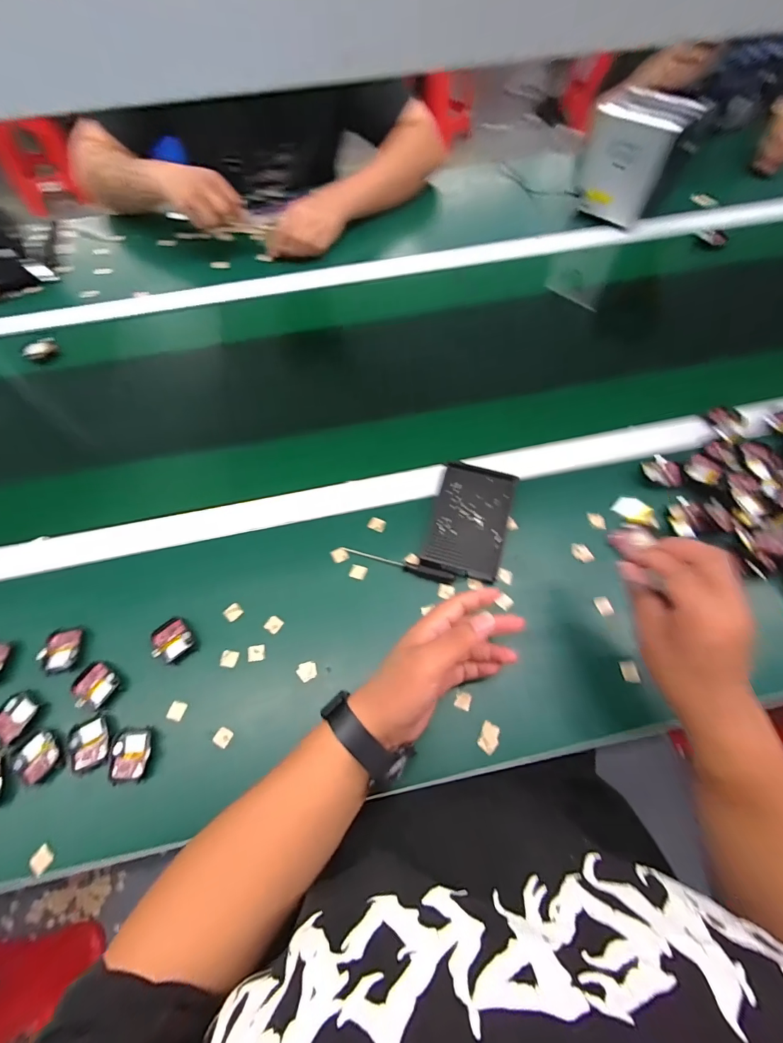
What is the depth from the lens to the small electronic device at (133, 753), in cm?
39.2
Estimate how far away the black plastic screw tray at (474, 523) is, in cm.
48.4
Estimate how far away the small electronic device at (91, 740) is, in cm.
39.6
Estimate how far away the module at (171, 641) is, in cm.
43.7
